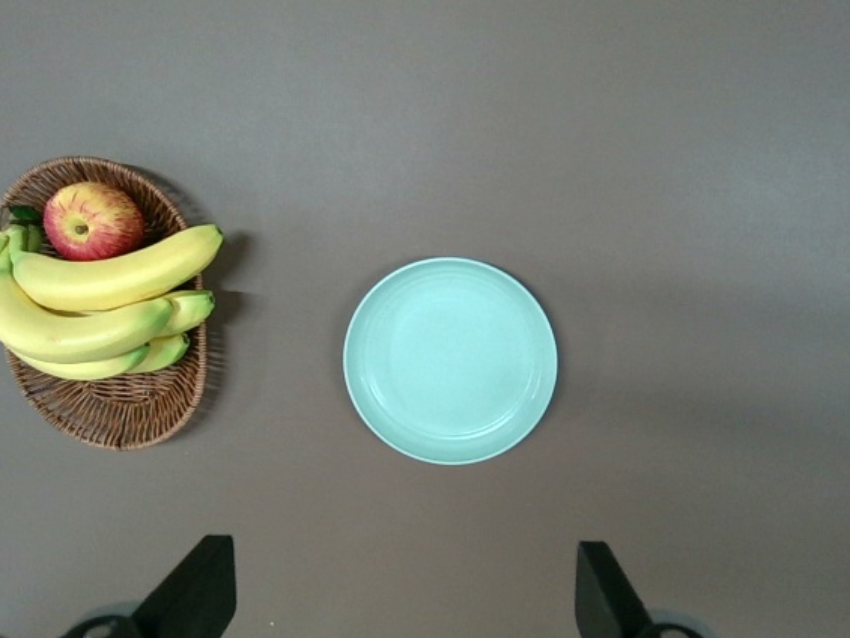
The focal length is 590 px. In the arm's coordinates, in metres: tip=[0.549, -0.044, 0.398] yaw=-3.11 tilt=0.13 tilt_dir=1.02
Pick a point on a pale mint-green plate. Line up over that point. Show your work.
Pale mint-green plate: pixel (449, 345)
Spot straight below the gripper: (462, 333)
Gap right in the picture ≈ -0.013 m
Gap up in the picture ≈ -0.011 m
Picture right, in the arm's axes = (cos(yaw), sin(yaw)) = (cos(-3.11), sin(-3.11)) = (-1.000, -0.032)
Picture up, in the arm's axes = (-sin(yaw), cos(yaw)) = (0.032, -1.000)
Move = gap right * picture right + gap up * picture up = -0.013 * (-1.000, -0.032) + (-0.011) * (0.032, -1.000) = (0.013, 0.011) m
Target = tip + move = (0.549, -0.044) + (0.013, 0.011) = (0.562, -0.033) m
Distance to move = sqrt(0.013^2 + 0.011^2) = 0.017 m
Lined up before moving (within 0.02 m)? 0.017 < 0.02, so yes
